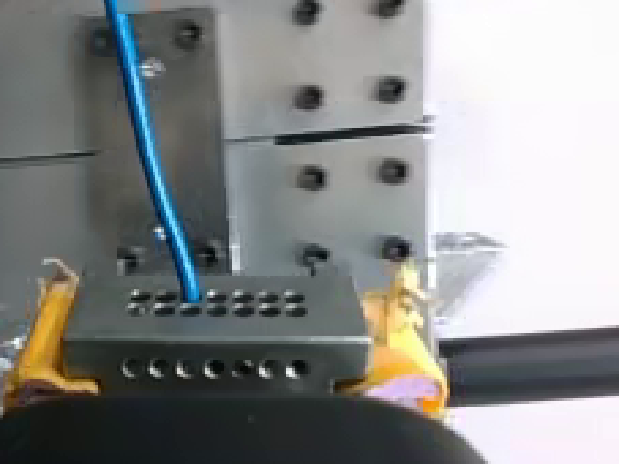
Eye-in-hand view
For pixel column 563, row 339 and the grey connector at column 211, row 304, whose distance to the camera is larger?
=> pixel column 563, row 339
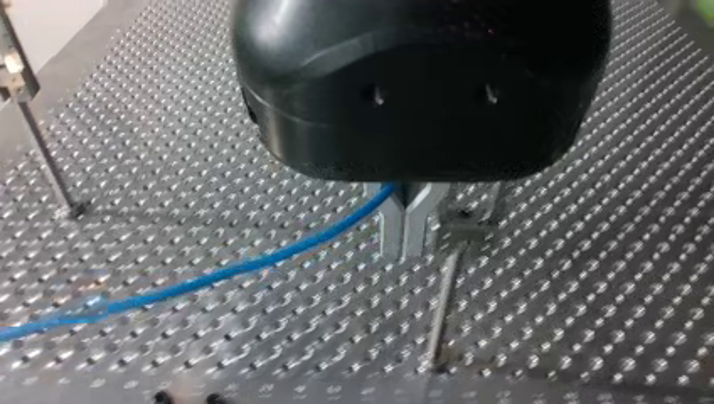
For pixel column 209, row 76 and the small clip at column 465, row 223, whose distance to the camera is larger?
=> pixel column 209, row 76
